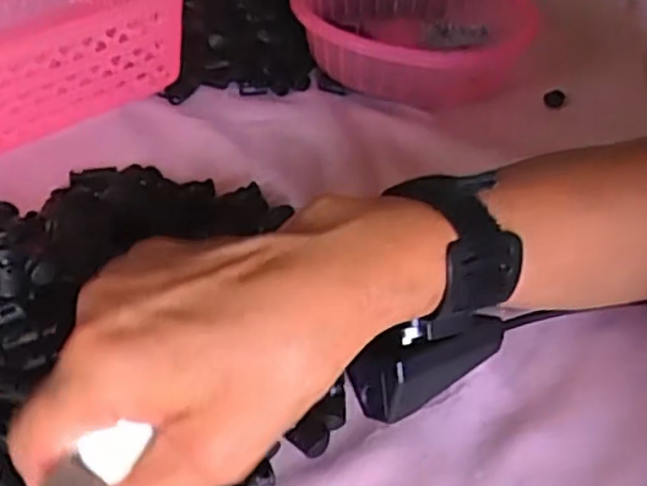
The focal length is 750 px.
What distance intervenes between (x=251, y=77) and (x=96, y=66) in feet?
0.376

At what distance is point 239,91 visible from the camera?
0.529m

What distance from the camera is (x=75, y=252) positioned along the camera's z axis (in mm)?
335

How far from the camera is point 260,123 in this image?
491 millimetres

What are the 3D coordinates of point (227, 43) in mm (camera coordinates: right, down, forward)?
(-68, -142, 538)

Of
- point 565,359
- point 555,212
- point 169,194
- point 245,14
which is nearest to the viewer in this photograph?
point 555,212

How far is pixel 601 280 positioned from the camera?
325 millimetres

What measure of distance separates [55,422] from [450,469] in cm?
15.7

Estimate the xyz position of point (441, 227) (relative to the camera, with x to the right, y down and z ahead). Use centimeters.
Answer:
(4.2, -0.6, 26.8)

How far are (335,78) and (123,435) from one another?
0.334m

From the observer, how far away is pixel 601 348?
0.356 metres

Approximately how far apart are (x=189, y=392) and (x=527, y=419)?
164 mm

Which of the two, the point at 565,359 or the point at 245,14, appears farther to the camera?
the point at 245,14

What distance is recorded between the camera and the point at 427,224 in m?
0.267

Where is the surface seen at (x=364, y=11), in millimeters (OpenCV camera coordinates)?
(32, -180, 585)

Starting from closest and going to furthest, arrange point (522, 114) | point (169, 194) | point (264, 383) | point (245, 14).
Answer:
1. point (264, 383)
2. point (169, 194)
3. point (522, 114)
4. point (245, 14)

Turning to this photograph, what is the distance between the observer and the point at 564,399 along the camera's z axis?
0.333 meters

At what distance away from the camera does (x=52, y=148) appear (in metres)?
0.453

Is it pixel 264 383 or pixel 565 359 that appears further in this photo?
pixel 565 359

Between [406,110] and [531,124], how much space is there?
0.085m

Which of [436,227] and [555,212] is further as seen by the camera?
[555,212]

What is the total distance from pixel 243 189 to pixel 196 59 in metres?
0.143

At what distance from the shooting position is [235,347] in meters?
0.231
